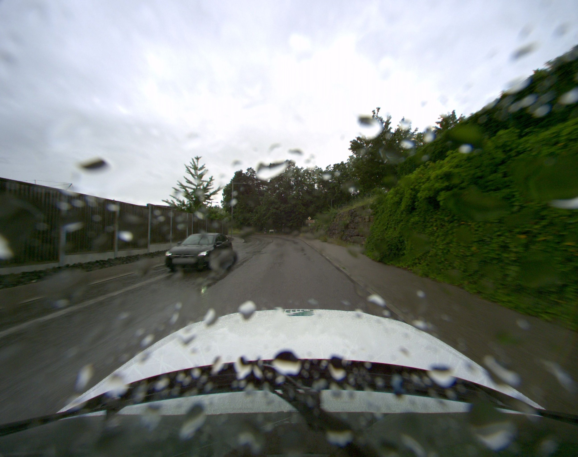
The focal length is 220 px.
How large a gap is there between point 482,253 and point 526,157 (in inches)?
83.6

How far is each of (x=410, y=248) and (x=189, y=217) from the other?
17150 millimetres

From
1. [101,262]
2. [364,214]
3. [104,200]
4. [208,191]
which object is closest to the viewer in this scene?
[101,262]

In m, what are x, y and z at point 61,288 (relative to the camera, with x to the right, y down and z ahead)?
(-6.19, 1.61, 5.78)

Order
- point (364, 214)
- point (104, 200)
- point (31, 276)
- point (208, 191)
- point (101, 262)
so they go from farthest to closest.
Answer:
point (208, 191) > point (364, 214) > point (104, 200) > point (101, 262) > point (31, 276)

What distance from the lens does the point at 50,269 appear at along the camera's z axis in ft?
25.3

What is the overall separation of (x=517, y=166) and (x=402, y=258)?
417cm

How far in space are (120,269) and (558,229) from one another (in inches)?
483

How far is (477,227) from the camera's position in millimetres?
5163

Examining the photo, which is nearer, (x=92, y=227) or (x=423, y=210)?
(x=423, y=210)

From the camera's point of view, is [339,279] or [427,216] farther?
[427,216]

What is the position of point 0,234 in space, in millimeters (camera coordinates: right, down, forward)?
(-9029, 209, 6670)

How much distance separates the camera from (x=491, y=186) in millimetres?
4861

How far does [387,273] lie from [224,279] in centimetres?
505

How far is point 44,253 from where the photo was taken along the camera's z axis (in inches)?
305

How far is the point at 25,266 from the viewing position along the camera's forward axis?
23.7 ft

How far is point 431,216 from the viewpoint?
695 centimetres

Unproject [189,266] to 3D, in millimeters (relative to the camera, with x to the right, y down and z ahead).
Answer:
(-4158, 1569, 8700)

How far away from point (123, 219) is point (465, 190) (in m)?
14.4

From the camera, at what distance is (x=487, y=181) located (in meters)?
4.96

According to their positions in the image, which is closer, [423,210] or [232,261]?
[423,210]

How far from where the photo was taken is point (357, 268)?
24.7 ft

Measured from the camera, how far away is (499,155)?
16.3 ft
